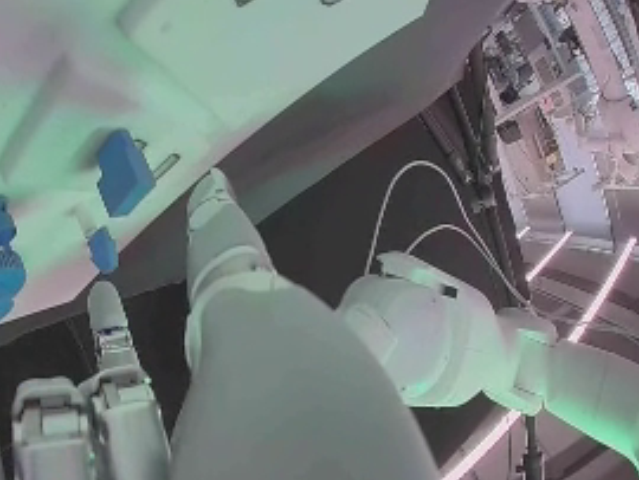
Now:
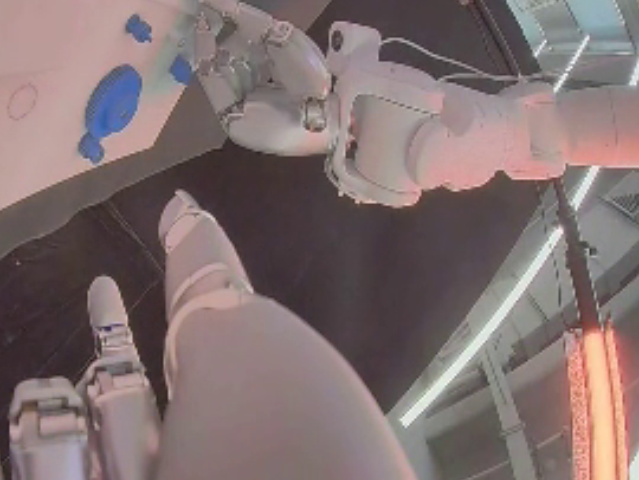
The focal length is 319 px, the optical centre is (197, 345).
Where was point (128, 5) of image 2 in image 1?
out of view
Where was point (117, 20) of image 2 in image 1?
out of view
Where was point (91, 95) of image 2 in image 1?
out of view
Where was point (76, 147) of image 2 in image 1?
out of view
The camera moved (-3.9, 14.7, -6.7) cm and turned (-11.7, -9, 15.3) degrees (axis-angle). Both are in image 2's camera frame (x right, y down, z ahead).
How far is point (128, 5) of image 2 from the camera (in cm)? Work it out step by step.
Match in image 1: out of view, so can't triangulate
Estimated depth: about 17.8 cm
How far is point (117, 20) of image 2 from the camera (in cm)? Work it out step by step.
Match in image 1: out of view, so can't triangulate
Estimated depth: about 18.1 cm
